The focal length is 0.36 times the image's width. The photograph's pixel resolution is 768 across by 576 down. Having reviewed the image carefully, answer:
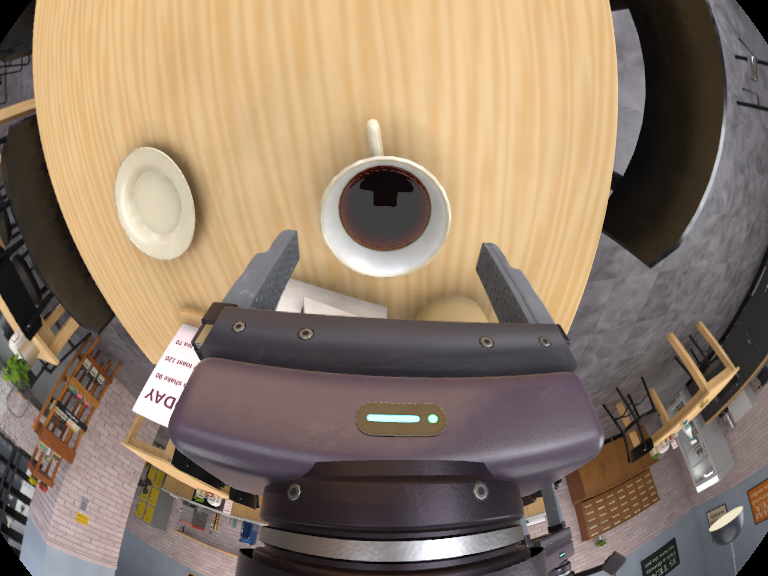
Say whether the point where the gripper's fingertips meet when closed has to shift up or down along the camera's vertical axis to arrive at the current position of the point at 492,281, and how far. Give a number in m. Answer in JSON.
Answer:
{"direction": "down", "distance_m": 0.020}

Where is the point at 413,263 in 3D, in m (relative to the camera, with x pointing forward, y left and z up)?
(0.211, -0.023, 0.019)

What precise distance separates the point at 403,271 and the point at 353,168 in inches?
3.42

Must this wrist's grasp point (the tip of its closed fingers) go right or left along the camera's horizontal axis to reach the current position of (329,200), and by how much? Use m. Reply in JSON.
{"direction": "left", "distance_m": 0.042}

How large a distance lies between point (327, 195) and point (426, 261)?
87mm

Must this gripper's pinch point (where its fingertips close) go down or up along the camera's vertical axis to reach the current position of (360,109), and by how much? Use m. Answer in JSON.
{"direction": "up", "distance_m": 0.126}

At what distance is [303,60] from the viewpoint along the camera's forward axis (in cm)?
16.6

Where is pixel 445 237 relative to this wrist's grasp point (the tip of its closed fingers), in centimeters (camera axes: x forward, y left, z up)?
(3.0, -4.1, 1.3)

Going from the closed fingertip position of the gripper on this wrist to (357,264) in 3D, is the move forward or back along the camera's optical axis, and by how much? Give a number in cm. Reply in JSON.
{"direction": "forward", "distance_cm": 4.9}

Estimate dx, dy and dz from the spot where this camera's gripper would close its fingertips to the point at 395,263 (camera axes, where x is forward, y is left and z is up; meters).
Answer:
(0.056, -0.006, -0.004)

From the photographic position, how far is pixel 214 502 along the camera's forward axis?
1.844m

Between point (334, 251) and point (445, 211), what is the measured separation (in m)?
0.086

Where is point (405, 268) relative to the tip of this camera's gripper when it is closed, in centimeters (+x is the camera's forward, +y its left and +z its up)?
(5.0, -1.3, -0.8)

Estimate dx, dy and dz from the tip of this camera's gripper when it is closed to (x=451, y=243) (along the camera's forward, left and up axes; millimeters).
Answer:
(109, -65, 22)

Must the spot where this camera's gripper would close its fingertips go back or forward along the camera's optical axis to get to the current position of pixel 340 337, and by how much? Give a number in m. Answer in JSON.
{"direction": "back", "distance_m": 0.090}

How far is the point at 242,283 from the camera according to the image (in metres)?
0.108

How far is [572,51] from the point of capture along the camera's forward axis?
0.142 m

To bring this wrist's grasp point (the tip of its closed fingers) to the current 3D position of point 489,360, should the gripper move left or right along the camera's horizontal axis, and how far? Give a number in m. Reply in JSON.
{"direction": "right", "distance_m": 0.025}

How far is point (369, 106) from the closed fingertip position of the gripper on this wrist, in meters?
0.133

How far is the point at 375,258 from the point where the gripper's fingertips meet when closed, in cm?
6.1
